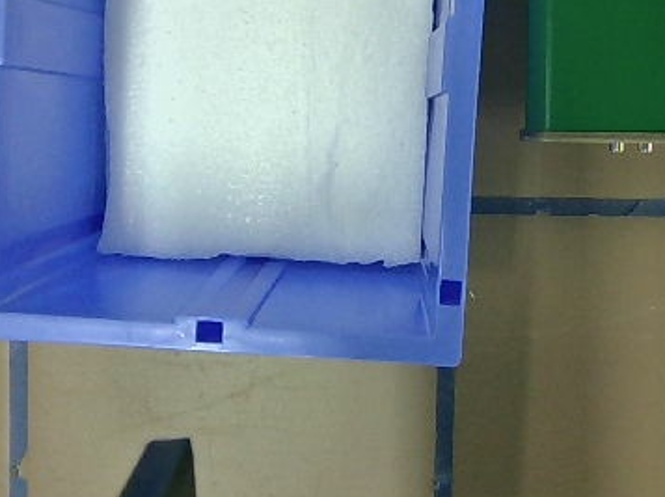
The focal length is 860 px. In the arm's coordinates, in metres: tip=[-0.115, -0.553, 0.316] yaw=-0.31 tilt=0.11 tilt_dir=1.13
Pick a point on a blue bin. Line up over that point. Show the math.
Blue bin: pixel (38, 283)
Where the gripper would land: (406, 258)
Gap right in the picture ≈ -0.165 m
Gap up in the picture ≈ 0.002 m
Picture right, in the arm's axes = (cos(yaw), sin(yaw)) = (cos(-0.31), sin(-0.31)) = (0.952, -0.305)
Picture up, in the arm's axes = (-sin(yaw), cos(yaw)) = (0.305, 0.952)
Move = gap right · picture right + gap up · picture up = -0.165 · (0.952, -0.305) + 0.002 · (0.305, 0.952) = (-0.156, 0.052) m
Goal = tip + move = (-0.115, -0.553) + (-0.156, 0.052) = (-0.271, -0.501) m
Distance to move = √((-0.156)² + 0.052²) = 0.164 m
Lined up already (within 0.02 m)? 0.164 ≥ 0.02, so no
